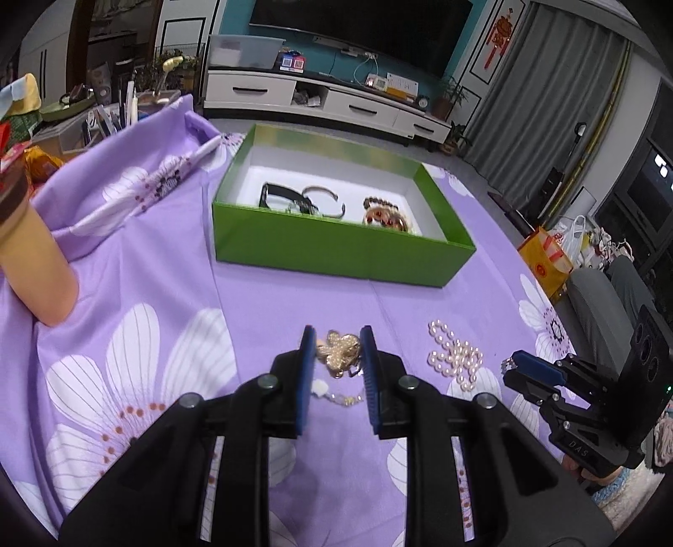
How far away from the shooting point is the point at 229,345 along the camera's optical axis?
0.182 meters

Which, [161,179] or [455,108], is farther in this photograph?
[455,108]

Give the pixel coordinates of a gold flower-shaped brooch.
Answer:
(339, 352)

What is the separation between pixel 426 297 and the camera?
294 millimetres

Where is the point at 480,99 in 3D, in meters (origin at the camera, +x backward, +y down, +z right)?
(-1.990, -1.761, 1.512)

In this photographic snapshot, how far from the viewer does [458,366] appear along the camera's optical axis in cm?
23.9

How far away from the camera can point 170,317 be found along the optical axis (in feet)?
0.597

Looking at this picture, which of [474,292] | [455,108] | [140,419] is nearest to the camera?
[140,419]

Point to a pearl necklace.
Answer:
[457, 357]

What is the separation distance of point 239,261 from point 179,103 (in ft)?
0.988

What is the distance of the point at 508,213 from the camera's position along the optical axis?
1795 millimetres

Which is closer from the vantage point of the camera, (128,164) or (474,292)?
(128,164)

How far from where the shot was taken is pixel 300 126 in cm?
165.2

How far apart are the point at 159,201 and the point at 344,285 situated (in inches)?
9.81

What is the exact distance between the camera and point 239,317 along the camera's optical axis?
210mm

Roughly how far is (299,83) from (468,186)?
5.189 feet

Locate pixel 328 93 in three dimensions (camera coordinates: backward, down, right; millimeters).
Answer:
(-1504, -1203, -59)

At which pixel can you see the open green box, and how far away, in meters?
(337, 248), 0.240 meters

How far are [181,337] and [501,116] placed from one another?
9.834ft

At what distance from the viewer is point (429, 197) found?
36.1 cm
